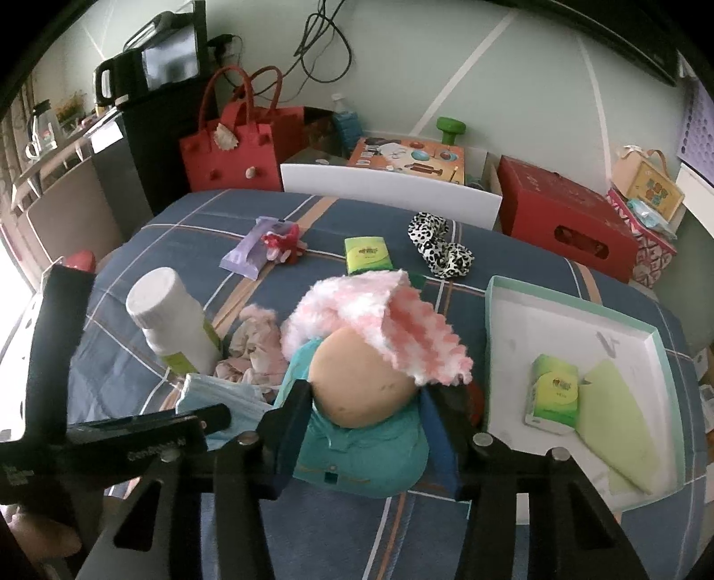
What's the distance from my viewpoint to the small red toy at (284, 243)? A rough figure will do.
Seen from the camera, the small red toy at (284, 243) lies at a depth of 30 centimeters.
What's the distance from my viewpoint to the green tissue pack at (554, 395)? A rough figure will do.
Seen from the camera, the green tissue pack at (554, 395) lies at a depth of 18 centimeters.
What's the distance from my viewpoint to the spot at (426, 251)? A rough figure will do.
Seen from the camera, the spot at (426, 251) lies at a depth of 29 centimeters.
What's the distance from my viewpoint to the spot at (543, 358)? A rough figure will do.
Seen from the camera, the spot at (543, 358) lies at a depth of 21 centimeters.
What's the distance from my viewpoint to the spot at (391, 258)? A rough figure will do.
Seen from the camera, the spot at (391, 258) lies at a depth of 32 centimeters.
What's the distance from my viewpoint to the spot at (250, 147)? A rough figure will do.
Seen from the camera, the spot at (250, 147) lies at a depth of 45 centimeters.
